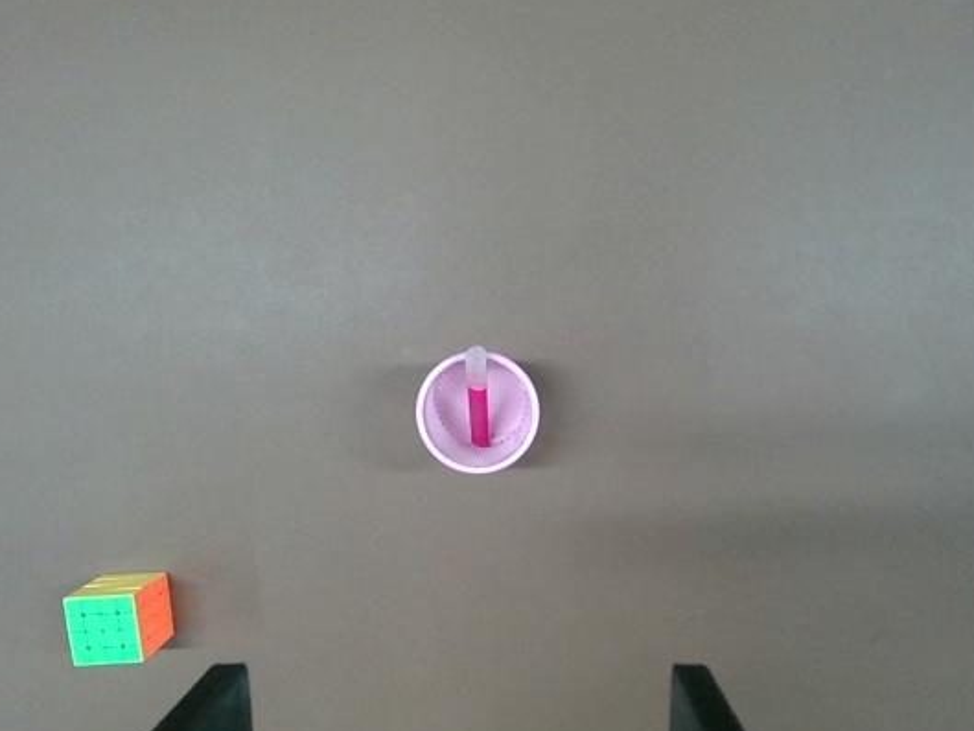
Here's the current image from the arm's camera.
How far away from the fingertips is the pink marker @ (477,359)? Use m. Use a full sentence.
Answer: Measured at the fingertips, my distance to the pink marker @ (477,359) is 0.364m.
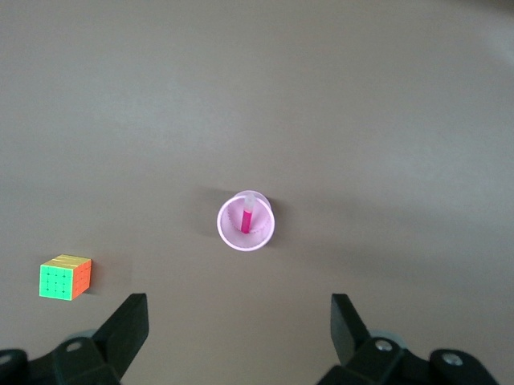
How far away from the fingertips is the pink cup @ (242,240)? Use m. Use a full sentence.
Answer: Measured at the fingertips, my distance to the pink cup @ (242,240) is 0.373m.
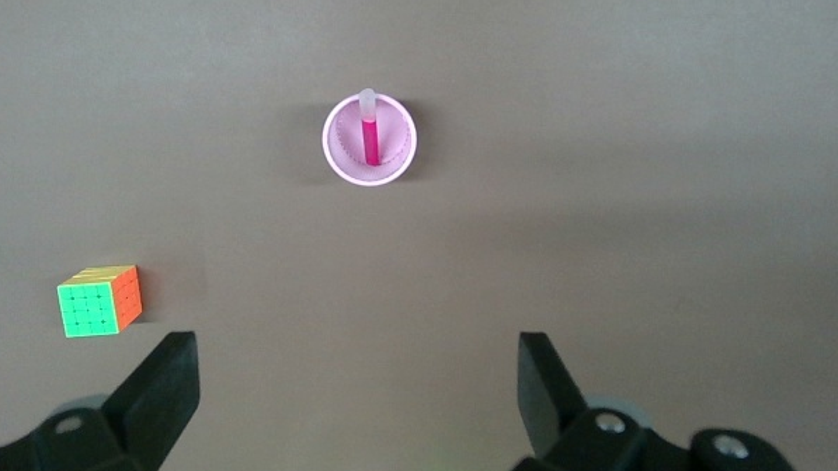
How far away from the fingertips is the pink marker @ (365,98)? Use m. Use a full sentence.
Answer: Measured at the fingertips, my distance to the pink marker @ (365,98) is 0.358m.
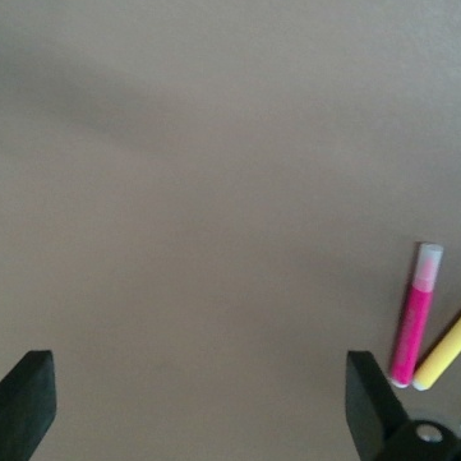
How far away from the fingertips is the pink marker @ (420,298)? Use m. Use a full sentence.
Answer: Measured at the fingertips, my distance to the pink marker @ (420,298) is 0.261m.
